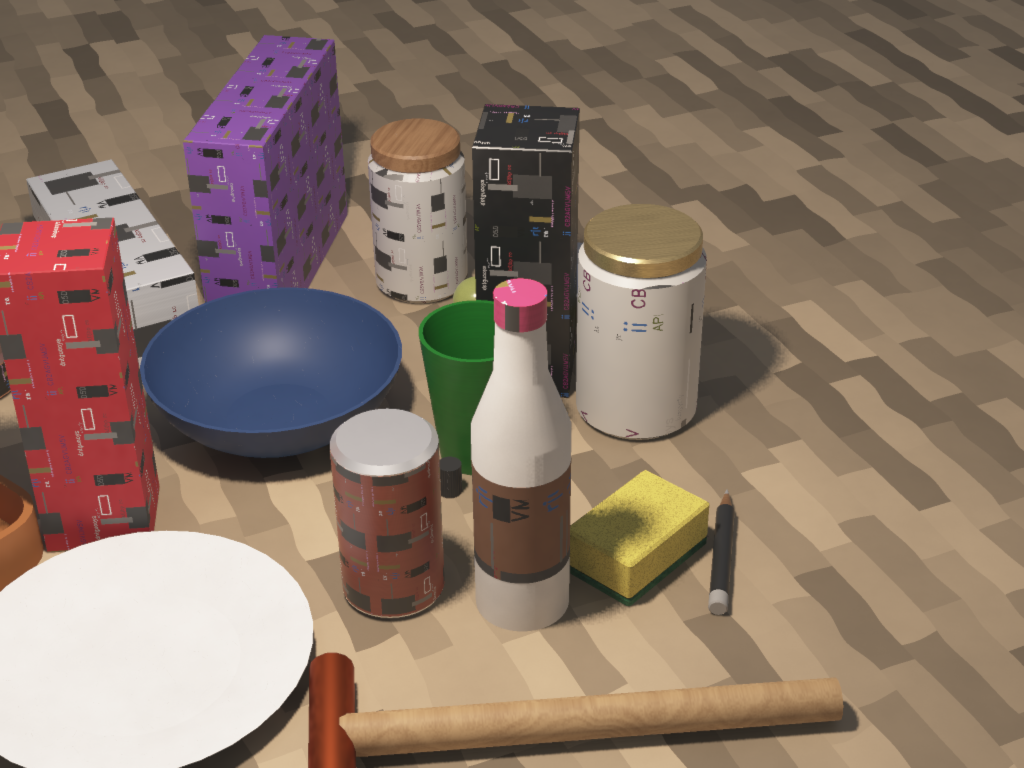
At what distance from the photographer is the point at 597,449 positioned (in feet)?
3.85

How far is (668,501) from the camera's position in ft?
3.50

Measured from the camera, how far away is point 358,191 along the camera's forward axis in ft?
4.92

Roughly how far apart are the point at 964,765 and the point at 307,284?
0.68m

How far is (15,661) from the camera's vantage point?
3.241 feet

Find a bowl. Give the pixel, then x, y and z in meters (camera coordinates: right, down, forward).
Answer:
[271,369], at (-0.185, -0.011, 1.247)

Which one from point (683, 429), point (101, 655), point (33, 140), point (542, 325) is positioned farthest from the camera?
point (33, 140)

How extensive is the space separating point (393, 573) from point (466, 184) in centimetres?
59.0

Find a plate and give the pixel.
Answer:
(146, 651)

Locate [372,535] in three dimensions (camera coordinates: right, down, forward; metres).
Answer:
(-0.085, 0.092, 0.986)

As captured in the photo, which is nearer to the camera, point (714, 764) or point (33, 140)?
point (714, 764)

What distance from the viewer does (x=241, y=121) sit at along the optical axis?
123.8 cm

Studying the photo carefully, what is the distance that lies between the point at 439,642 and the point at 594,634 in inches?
3.82

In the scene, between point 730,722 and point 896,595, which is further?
point 896,595

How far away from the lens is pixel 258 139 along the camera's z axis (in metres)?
1.21

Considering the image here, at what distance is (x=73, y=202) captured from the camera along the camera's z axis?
1.34 meters

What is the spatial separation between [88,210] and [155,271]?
122 millimetres

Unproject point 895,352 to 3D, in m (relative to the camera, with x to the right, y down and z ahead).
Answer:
(0.301, -0.025, 1.273)

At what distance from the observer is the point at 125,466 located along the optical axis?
105.0 centimetres
